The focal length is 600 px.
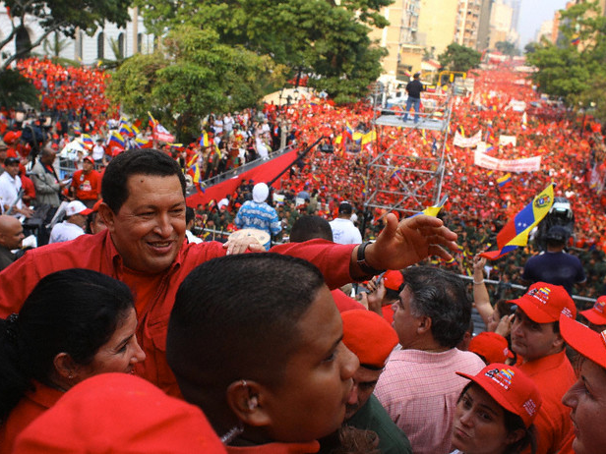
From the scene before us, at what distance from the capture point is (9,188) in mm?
7154

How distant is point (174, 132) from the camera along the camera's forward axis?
713 inches

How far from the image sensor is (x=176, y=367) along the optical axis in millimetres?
1162

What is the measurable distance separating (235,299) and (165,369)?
829 mm

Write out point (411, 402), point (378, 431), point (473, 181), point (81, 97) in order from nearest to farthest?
point (378, 431), point (411, 402), point (473, 181), point (81, 97)

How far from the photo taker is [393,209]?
41.7 ft

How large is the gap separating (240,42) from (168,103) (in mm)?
14640

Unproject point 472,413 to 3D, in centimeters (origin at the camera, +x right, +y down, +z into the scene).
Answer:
(65, 71, 227)

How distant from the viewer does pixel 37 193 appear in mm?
8018

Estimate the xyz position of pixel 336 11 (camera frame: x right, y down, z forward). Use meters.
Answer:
(1.83, -11.64, 32.22)

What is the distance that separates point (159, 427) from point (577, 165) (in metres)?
29.1

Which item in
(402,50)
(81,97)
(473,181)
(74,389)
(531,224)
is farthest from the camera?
(402,50)

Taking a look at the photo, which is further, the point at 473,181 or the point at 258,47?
the point at 258,47

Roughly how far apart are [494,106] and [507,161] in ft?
93.7

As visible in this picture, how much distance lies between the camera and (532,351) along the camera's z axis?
2922 mm

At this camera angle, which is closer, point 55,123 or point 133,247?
point 133,247

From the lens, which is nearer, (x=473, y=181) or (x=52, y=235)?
(x=52, y=235)

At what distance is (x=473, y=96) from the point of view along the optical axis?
2355 inches

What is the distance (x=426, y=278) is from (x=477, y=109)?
4389 cm

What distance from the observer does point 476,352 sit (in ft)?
11.3

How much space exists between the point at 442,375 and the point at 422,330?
0.22 m

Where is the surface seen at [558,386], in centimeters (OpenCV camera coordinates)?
(114, 71, 267)

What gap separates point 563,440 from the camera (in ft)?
7.85
